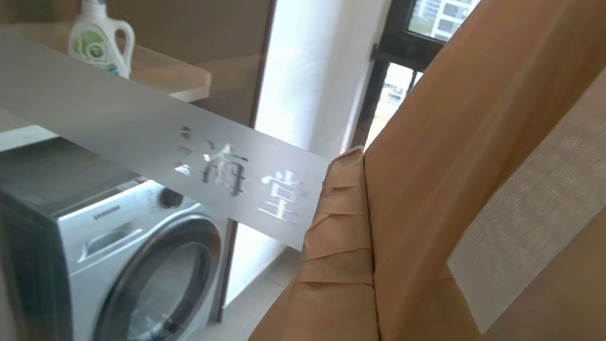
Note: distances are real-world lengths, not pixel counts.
### Say how far the spot at column 219, row 334 is from the spot at column 435, row 31.
That's roughly 4.6 feet.

### Find the distance between the spot at column 435, row 31 and the camera.
It's about 5.6 feet away.

### What's the depth of the spot at column 407, row 70 in this frame?
5.8 feet, roughly.

### How far away from the viewer does the spot at column 219, row 334 sit?
It's roughly 5.5 feet from the lens.

